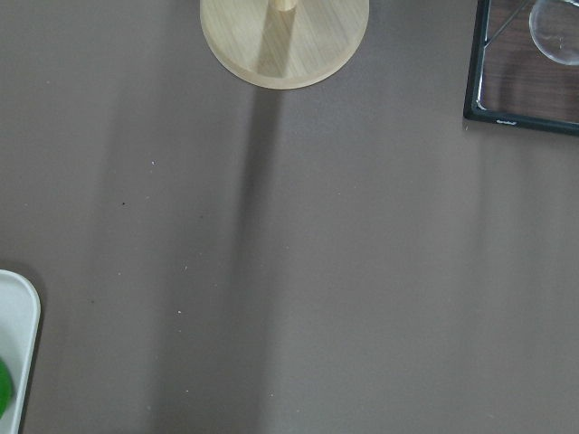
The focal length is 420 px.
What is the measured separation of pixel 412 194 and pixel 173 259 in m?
0.212

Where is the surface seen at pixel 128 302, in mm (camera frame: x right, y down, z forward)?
(-138, 74, 355)

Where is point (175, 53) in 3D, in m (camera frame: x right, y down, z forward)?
(-0.103, -0.146, 0.377)

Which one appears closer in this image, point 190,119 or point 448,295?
point 448,295

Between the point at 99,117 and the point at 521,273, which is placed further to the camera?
the point at 99,117

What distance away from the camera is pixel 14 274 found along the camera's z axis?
35.1cm

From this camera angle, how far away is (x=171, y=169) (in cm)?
36.6

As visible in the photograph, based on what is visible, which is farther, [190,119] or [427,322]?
[190,119]

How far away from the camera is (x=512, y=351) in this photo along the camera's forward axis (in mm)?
342

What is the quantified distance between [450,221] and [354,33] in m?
0.183

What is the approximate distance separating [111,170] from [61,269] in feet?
0.313

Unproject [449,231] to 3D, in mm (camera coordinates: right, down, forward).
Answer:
(134, 13, 353)

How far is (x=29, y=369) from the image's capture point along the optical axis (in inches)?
13.65

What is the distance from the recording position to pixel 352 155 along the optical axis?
14.28 inches

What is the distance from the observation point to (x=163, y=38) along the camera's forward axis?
0.379 m

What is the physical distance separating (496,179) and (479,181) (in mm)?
14

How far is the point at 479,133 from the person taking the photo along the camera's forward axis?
0.361m

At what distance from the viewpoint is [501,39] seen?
1.197 ft

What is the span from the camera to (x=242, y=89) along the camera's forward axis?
37.2 centimetres

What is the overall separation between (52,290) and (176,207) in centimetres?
12.8

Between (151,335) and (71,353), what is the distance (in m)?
0.070
